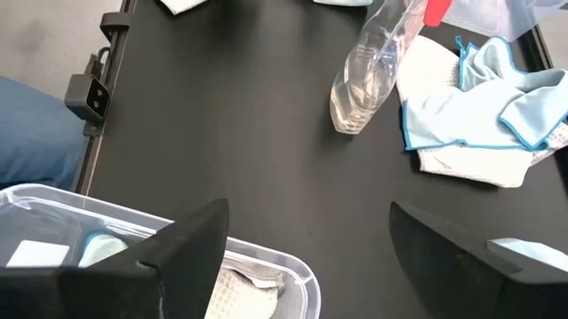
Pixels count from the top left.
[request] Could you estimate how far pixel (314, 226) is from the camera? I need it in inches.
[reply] 14.9 inches
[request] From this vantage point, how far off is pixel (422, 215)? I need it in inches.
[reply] 3.6 inches
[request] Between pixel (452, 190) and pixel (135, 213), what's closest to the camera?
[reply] pixel (135, 213)
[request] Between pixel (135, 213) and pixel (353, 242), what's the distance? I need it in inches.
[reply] 10.5 inches
